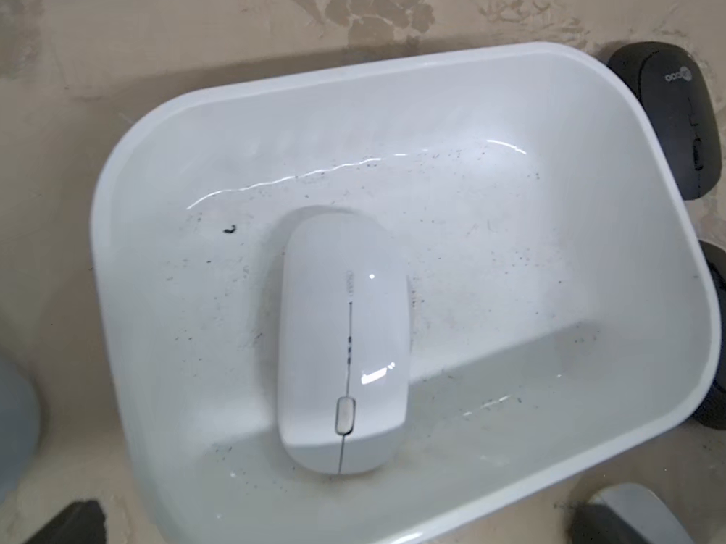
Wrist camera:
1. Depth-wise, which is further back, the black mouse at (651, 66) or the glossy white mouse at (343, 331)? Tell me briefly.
The black mouse, by depth.
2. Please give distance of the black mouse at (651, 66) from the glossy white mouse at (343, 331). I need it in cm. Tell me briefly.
Looks like 24.9 cm.
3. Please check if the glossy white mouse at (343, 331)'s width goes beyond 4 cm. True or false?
True
